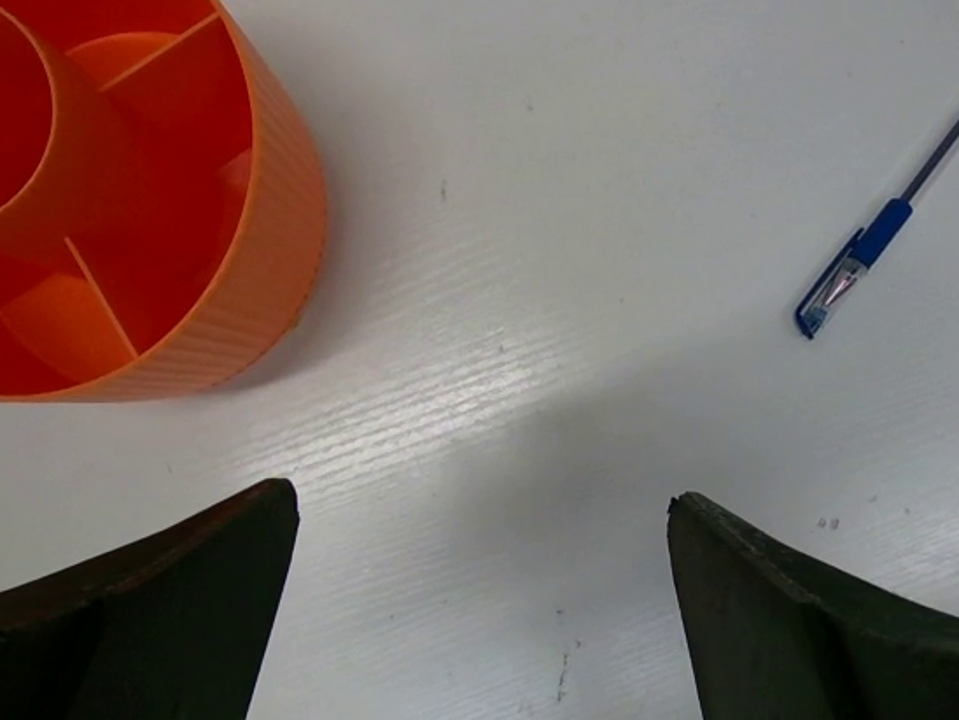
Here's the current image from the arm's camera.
How much does the wrist need to advance for the fingertips to be even with the thin blue pen near (868, 242)?
15.1 centimetres.
Please report the left/right offset of the thin blue pen near (868, 242) from the gripper.
15.1 centimetres right.
